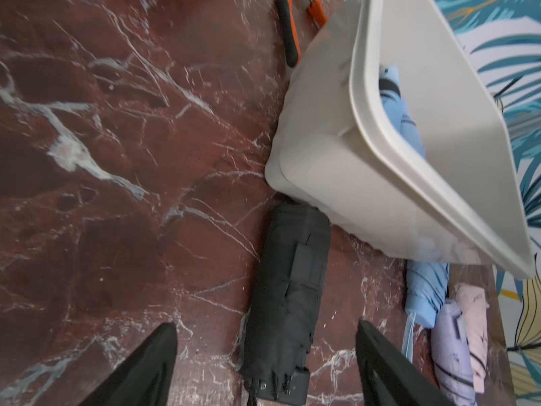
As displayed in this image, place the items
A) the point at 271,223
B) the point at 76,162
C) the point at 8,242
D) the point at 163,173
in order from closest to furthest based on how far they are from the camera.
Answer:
the point at 8,242 < the point at 76,162 < the point at 163,173 < the point at 271,223

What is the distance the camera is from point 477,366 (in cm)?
38.1

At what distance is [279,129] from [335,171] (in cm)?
10.5

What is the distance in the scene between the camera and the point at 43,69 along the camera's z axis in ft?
0.53

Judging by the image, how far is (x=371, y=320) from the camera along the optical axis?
30.7 centimetres

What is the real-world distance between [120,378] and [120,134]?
0.17 meters

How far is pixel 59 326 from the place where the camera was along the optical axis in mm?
140

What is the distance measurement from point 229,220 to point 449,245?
222 mm

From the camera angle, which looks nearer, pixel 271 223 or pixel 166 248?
pixel 166 248

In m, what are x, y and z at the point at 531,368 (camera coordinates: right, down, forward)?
(0.616, 0.365, 0.554)

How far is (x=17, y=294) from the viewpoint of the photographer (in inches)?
5.22

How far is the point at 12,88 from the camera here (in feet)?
0.49

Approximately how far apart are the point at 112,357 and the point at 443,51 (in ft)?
1.36

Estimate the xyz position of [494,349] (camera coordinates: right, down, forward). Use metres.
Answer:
(0.496, 0.303, 0.517)

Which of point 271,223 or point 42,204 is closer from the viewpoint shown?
point 42,204

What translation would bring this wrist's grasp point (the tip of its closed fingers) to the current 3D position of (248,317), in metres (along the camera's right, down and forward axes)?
(-0.019, 0.050, 0.117)

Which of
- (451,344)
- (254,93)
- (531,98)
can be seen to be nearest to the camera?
(254,93)

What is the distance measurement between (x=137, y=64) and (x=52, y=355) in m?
0.21

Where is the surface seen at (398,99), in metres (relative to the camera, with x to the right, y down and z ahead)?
(0.143, -0.107, 0.257)

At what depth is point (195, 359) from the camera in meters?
0.18

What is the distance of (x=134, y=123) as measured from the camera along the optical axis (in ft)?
0.62

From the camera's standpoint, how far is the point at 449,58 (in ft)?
0.88

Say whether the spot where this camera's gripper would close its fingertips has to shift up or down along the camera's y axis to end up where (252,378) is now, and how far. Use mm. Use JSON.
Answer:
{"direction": "down", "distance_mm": 78}

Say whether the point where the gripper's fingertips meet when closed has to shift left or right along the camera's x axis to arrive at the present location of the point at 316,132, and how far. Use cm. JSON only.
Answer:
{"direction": "right", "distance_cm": 3.6}

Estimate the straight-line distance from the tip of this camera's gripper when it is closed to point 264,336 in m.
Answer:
0.10

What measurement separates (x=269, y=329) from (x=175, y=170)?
0.15m

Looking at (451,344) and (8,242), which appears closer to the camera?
(8,242)
